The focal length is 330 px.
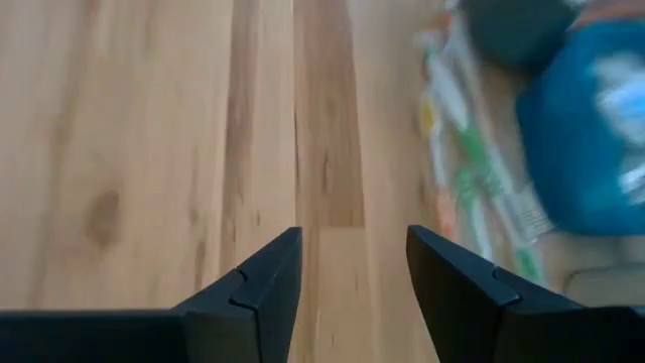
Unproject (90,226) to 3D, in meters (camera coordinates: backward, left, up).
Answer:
(-0.182, 0.135, -0.026)

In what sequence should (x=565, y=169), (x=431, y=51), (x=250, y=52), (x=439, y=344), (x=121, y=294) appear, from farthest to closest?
(x=431, y=51) > (x=250, y=52) > (x=565, y=169) > (x=121, y=294) > (x=439, y=344)

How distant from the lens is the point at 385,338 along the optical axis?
0.616ft

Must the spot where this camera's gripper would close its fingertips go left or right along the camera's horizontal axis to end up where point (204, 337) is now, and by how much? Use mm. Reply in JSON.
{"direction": "left", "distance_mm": 26}

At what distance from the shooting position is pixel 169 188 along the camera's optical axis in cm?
19.4

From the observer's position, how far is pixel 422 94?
240mm

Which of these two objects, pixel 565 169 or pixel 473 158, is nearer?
pixel 565 169

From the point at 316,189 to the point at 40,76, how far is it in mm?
187

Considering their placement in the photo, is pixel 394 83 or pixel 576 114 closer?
pixel 576 114

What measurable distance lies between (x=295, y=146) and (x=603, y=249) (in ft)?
0.740

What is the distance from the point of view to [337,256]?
19.6 cm

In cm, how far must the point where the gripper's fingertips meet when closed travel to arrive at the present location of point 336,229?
9.3

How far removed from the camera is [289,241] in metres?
0.090

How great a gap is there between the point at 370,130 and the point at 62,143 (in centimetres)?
19.1

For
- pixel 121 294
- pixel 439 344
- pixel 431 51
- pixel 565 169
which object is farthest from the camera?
pixel 431 51

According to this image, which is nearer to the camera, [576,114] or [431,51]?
[576,114]

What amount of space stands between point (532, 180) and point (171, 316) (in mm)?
254

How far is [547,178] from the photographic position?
0.709 feet

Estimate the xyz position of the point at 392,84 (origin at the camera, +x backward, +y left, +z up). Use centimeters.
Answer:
(-23.9, -4.7, 7.1)

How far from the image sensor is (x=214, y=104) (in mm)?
213

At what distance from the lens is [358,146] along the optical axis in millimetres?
220

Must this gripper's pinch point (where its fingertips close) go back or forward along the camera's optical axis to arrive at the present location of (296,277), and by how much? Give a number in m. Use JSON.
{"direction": "back", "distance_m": 0.018}

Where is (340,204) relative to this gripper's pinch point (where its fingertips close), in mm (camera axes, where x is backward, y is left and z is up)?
(-97, 3, 4)

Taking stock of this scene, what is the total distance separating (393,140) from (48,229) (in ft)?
0.699

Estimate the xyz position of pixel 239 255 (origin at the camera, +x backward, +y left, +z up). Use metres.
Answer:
(-0.189, 0.052, -0.043)

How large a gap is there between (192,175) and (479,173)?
191 millimetres

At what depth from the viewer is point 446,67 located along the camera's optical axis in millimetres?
250
